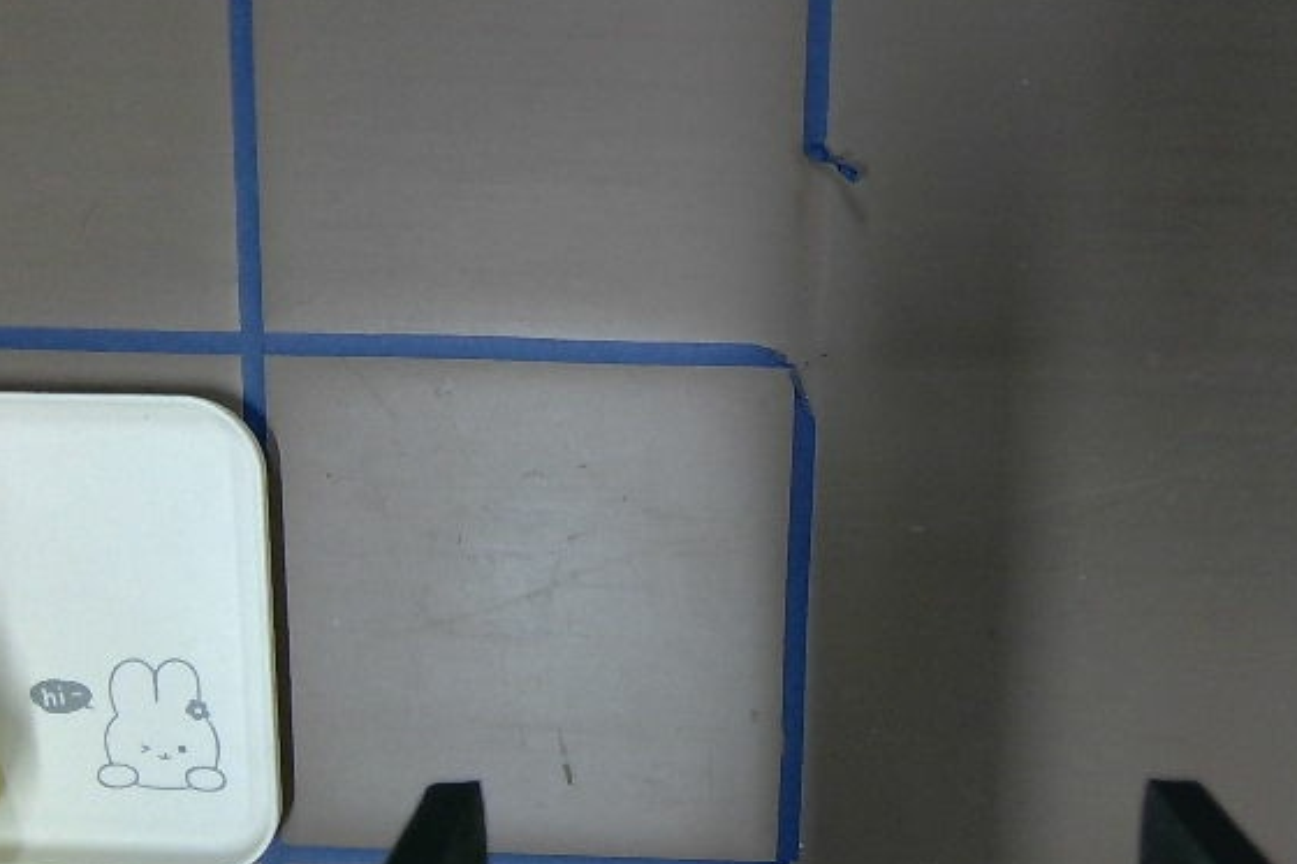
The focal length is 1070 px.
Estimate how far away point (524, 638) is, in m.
0.48
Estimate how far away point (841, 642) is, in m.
0.48
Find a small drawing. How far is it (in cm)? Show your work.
Position in the image: (160, 735)
Endpoints: (109, 722), (210, 725)
Apparent span = sqrt((210 - 109)^2 + (725 - 722)^2) = 101 px
Physical span: about 4.8 cm
Distance from the camera = focal length * physical span / apparent span = 1070 * 4.8 / 101 = 50.9 cm
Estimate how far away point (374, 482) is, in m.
0.47
